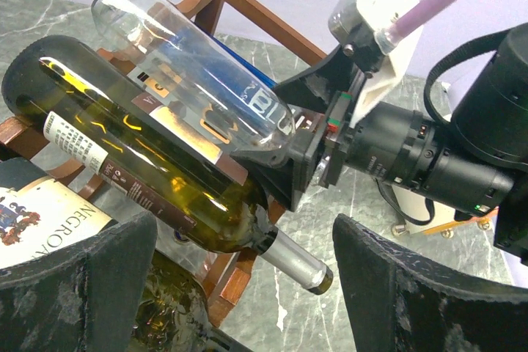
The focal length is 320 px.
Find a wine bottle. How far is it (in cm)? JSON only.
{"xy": [70, 95], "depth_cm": 20.6}
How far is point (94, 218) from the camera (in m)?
0.196
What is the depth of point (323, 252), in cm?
58.2
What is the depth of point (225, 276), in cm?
26.2
